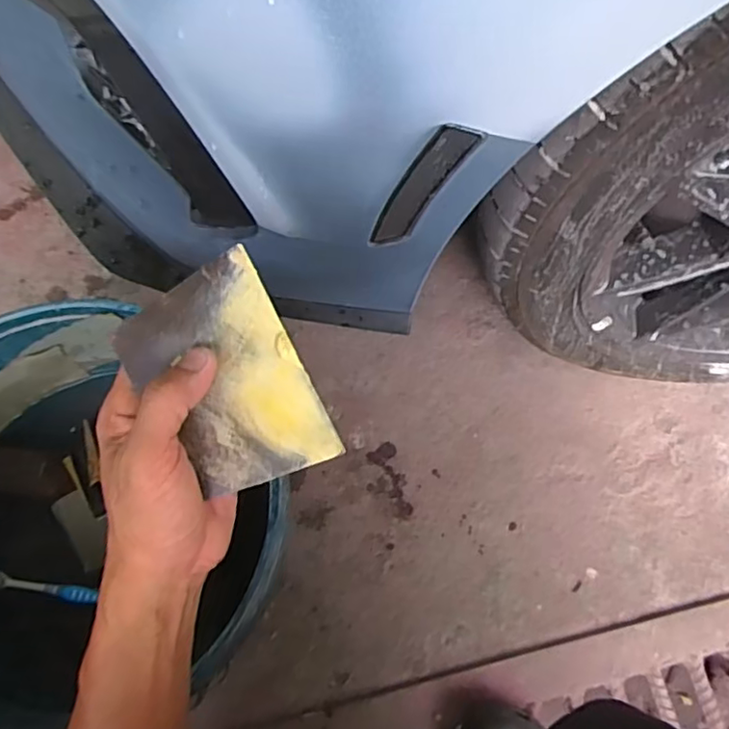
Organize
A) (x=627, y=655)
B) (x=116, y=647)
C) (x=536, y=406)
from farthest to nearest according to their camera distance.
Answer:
(x=536, y=406) → (x=627, y=655) → (x=116, y=647)

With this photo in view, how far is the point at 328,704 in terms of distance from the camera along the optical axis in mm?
670

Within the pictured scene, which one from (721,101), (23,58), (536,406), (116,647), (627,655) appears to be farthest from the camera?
(536,406)

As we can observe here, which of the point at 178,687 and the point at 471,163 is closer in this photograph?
the point at 178,687

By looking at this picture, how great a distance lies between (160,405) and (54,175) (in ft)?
1.609

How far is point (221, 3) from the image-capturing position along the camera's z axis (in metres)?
0.305

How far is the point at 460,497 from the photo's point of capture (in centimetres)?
75.2

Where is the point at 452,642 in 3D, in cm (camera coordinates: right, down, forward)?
(9.9, 31.5, 69.4)

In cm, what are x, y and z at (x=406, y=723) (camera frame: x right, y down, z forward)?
(4.6, 39.1, 66.6)

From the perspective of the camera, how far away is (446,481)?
75.9 cm

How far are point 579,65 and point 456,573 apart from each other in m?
0.569

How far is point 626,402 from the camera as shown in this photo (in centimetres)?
80.0

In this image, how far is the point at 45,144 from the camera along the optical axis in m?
0.655

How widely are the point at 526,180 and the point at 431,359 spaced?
386 millimetres

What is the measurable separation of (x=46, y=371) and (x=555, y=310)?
471 millimetres

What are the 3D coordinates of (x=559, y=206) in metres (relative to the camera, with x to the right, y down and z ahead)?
(0.143, -0.116, 0.454)

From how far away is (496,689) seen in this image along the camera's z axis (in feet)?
2.221

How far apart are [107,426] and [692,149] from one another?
388 mm

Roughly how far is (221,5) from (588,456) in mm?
654

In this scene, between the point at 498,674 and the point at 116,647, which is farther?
the point at 498,674

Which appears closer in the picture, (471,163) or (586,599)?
(471,163)

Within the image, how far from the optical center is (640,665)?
0.688m

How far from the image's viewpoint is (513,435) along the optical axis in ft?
2.557
